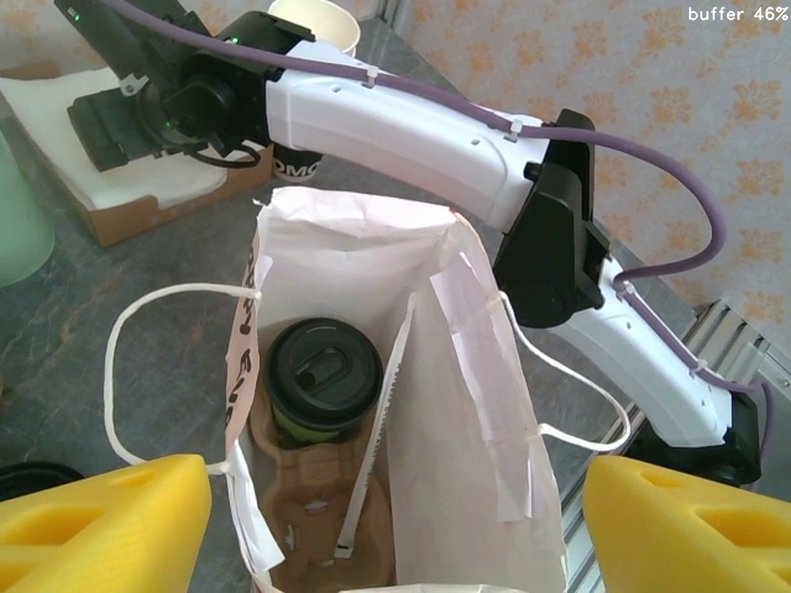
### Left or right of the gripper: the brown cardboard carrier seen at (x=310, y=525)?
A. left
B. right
A

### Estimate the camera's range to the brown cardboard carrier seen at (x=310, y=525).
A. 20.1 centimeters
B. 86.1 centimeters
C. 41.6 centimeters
C

